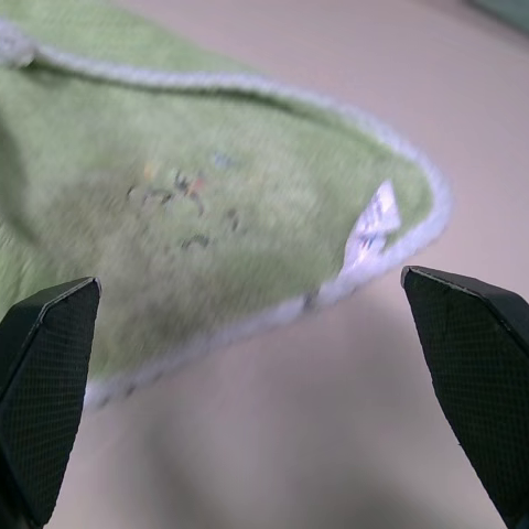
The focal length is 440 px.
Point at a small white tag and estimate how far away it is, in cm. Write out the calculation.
Pixel: (370, 227)
Edges: (357, 221), (386, 239)
Span in the image = √((386 - 357)² + (239 - 221)²) = 34 px
Real span ≈ 1.5 cm
Depth = focal length × real span / span in the image = 440 × 1.5 / 34 = 19.4 cm
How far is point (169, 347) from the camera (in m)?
0.146
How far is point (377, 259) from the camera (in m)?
0.180
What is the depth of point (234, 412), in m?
0.135
